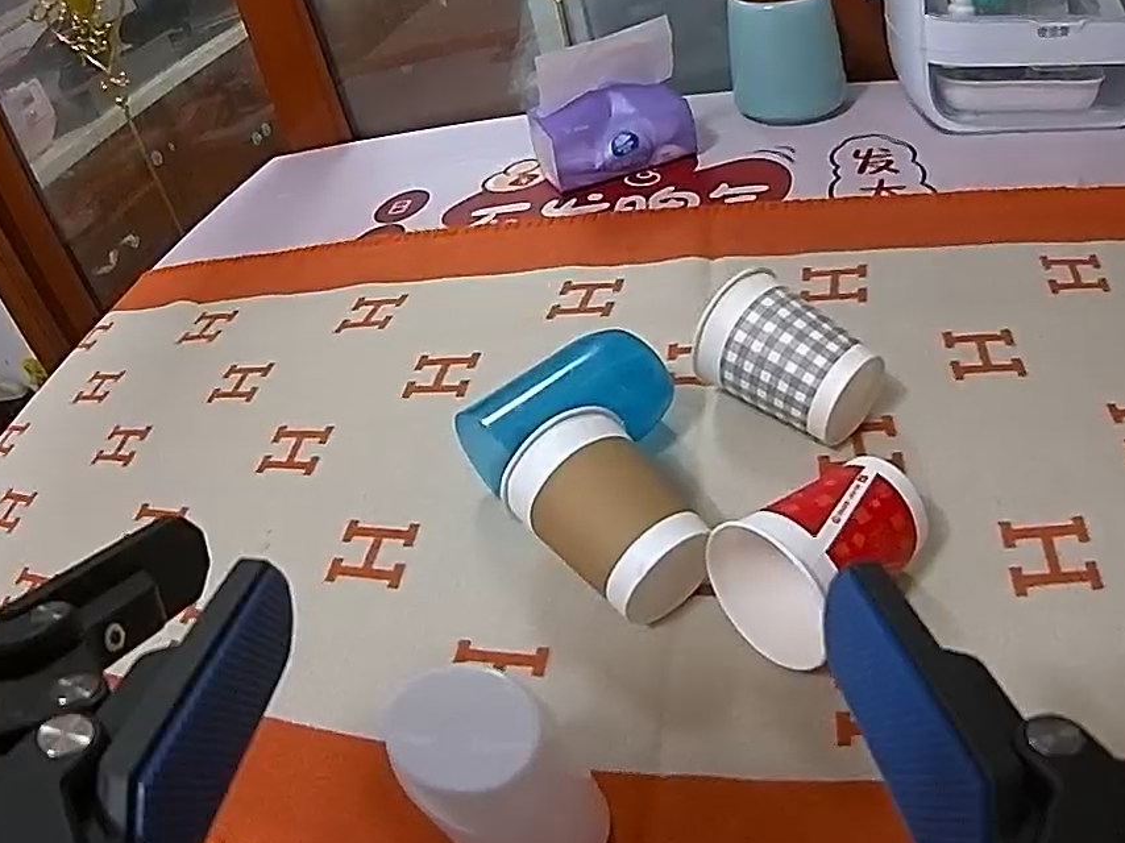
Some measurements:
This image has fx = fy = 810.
The grey checked paper cup near x=769, y=351 less wide than 30 mm? (Y/N)
N
How long is the grey checked paper cup near x=769, y=351, as best you can tell? Tell me briefly.
My estimate is 102 mm.
How far away does the red cup near x=777, y=559 sit from the point where this was shot? Tell me briefly.
The red cup near x=777, y=559 sits about 305 mm away.
Tell me: the grey checked paper cup near x=769, y=351 or the white plastic cup near x=477, y=755, which is nearer the camera? Tell me briefly.
The white plastic cup is nearer.
